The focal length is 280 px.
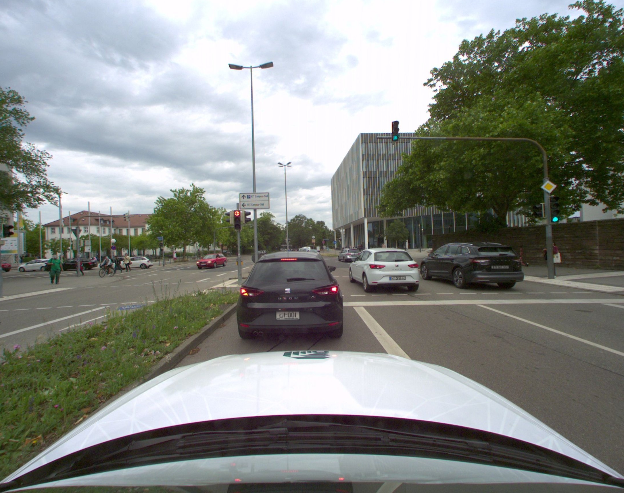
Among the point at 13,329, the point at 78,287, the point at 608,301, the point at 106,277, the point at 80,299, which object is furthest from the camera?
the point at 106,277

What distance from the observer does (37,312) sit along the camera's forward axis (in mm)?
7953

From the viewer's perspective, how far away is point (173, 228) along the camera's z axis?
40.3m

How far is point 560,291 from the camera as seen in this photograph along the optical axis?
352 inches

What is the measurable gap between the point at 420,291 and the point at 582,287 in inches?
232

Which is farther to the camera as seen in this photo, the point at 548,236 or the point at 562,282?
the point at 548,236

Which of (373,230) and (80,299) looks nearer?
(80,299)

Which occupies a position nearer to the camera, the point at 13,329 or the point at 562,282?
the point at 13,329

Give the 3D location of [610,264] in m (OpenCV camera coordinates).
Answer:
(13.48, 0.81, 13.14)

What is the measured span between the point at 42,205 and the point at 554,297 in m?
35.0

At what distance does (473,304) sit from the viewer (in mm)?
7178

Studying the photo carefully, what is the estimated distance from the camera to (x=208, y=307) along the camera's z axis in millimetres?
6068

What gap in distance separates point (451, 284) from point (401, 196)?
11.9 metres

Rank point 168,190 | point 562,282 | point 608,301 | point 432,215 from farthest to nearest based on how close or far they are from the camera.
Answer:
point 432,215 → point 168,190 → point 562,282 → point 608,301

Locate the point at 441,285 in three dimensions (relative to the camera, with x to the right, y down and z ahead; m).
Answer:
(4.87, 1.44, 10.76)

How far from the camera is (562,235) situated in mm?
15154

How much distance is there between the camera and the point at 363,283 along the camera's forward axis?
958 centimetres

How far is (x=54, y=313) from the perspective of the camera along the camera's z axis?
7.70m

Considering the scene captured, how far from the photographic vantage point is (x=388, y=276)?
8.19m

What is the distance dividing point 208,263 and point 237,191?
41.5ft

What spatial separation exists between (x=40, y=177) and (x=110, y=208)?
28.8 m

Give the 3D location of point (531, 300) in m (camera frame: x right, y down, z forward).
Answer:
(5.73, 1.41, 7.54)

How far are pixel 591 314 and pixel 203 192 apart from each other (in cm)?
4798
